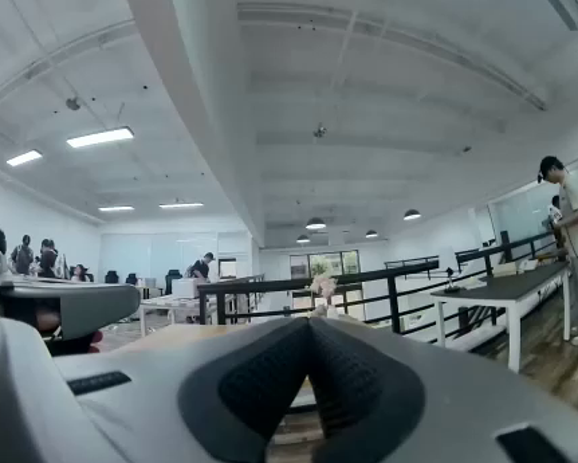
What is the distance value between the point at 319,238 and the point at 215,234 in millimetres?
3416

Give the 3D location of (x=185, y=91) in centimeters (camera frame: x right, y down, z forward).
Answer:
(-64.2, -81.5, 100.3)

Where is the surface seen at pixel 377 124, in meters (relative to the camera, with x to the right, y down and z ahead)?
(1.649, -2.028, 3.284)

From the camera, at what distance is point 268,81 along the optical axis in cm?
233.7

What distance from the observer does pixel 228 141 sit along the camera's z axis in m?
1.868

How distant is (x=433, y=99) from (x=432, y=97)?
0.088 m

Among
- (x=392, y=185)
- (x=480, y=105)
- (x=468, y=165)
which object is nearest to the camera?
(x=480, y=105)

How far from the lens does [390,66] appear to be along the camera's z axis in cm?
198.1

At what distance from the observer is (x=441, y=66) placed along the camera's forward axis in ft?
5.928

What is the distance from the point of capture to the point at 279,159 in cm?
434.0

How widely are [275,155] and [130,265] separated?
17.526 ft

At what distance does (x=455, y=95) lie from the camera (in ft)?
7.591

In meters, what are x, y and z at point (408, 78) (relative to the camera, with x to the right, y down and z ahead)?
(1.692, -2.215, 2.154)

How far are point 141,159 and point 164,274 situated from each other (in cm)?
321.1

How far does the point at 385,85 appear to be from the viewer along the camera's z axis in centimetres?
233.9

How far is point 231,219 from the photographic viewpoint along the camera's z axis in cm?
597.9

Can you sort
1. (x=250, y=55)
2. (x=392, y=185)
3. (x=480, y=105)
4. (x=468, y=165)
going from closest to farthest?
(x=250, y=55), (x=480, y=105), (x=468, y=165), (x=392, y=185)

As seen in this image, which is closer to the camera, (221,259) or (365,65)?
(365,65)

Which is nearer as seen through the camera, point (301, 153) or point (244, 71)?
point (244, 71)

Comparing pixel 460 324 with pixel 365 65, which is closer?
pixel 365 65

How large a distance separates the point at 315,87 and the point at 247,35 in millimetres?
1211

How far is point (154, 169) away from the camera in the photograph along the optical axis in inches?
171.54

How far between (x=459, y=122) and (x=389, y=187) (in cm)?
312.0
